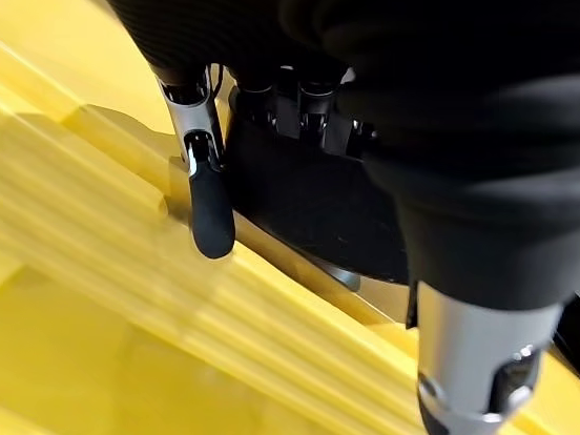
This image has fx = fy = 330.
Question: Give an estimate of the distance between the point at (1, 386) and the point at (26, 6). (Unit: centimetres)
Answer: About 19.7 centimetres.

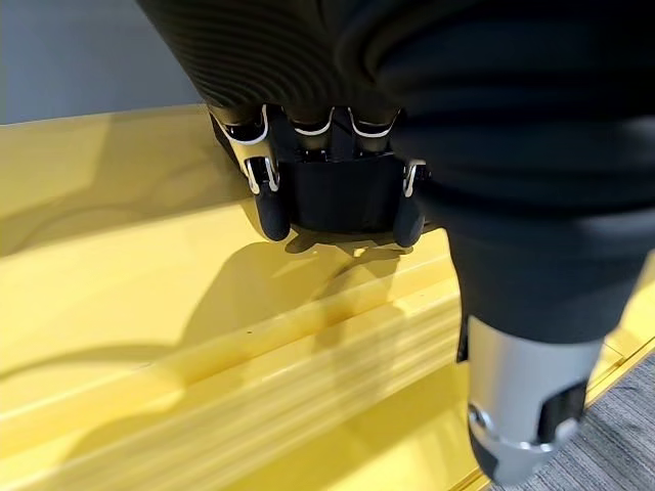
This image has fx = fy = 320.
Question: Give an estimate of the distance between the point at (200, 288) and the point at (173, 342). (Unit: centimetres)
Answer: About 2.7 centimetres.

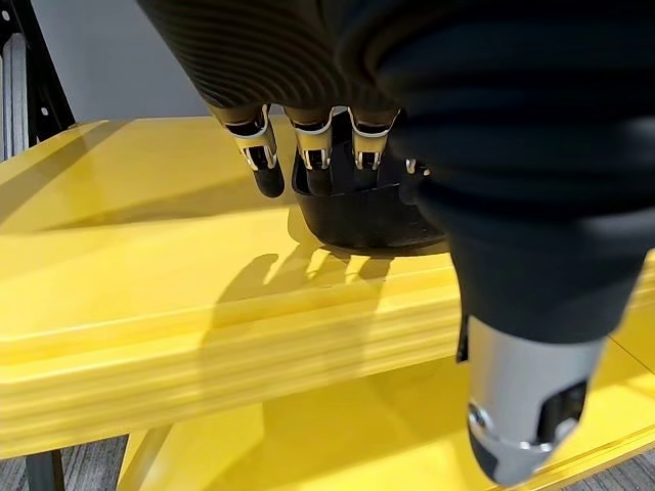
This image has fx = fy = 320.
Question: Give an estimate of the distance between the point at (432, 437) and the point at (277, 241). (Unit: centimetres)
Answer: About 39.9 centimetres.

